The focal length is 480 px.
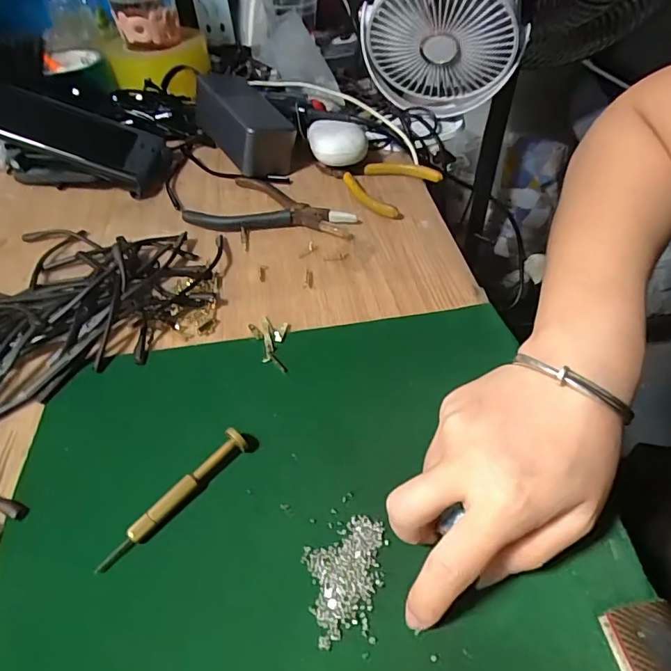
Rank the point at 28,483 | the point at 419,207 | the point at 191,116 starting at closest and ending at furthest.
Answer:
1. the point at 28,483
2. the point at 419,207
3. the point at 191,116

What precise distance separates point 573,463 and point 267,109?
0.421 meters

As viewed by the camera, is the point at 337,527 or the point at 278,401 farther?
the point at 278,401

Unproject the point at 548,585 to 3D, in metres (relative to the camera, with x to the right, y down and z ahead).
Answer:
(0.100, 0.117, 0.227)

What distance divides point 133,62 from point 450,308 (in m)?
0.540

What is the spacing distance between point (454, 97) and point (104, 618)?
0.566m

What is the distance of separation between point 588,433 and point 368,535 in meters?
0.116

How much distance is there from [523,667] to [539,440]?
3.86 inches

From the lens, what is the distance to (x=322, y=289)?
14.84 inches

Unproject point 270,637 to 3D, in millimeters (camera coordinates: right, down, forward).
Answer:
(-29, 136, 219)

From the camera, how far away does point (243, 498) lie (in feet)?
0.864

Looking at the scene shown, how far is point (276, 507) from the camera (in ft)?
0.849

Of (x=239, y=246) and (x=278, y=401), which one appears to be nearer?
(x=278, y=401)

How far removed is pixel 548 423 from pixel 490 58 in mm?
425

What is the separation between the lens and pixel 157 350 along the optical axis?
34.1 cm

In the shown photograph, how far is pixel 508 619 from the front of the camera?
0.220 meters

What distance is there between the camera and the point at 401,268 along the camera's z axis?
39.1 centimetres

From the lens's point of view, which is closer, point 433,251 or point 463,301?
point 463,301

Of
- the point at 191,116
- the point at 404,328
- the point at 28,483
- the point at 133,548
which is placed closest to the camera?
the point at 133,548

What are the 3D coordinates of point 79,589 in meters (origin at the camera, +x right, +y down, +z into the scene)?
(-0.125, 0.124, 0.235)

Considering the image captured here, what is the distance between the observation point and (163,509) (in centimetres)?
25.4

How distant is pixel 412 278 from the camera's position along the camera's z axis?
1.250 ft

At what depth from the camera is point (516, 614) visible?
0.724 ft
